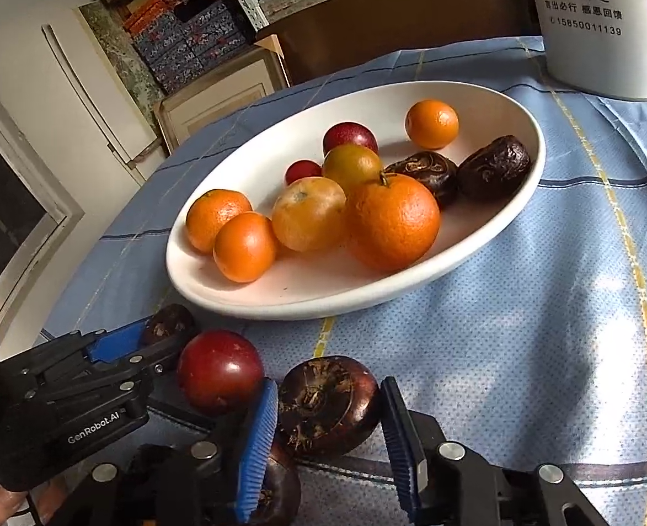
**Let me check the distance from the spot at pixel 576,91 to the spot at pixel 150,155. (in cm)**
154.9 centimetres.

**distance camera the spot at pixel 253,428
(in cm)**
8.5 centimetres.

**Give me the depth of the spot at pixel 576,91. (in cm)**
24.0 centimetres.

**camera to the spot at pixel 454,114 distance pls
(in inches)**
8.1 inches.

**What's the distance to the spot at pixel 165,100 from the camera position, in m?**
1.274 metres.

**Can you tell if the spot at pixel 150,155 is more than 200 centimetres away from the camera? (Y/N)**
N.

